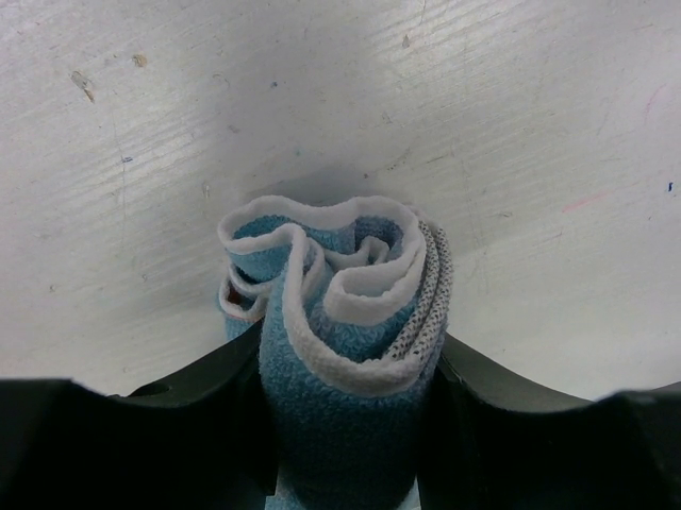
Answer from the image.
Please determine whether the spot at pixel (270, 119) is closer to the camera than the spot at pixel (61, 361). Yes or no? Yes
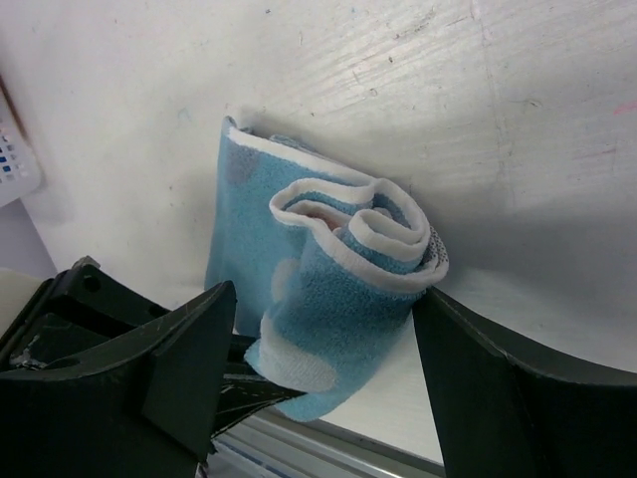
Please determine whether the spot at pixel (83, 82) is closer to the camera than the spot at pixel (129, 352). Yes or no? No
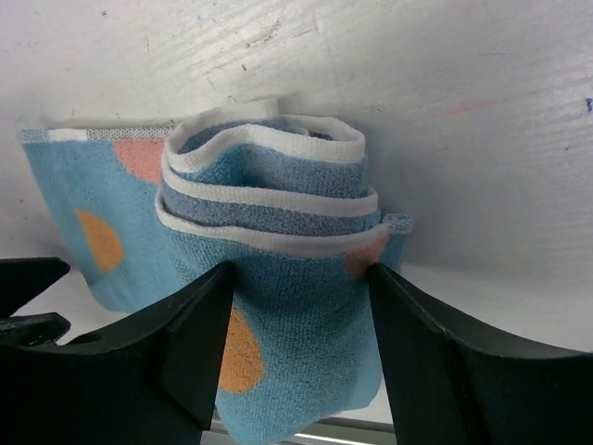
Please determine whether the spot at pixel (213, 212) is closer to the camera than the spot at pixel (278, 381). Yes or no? Yes
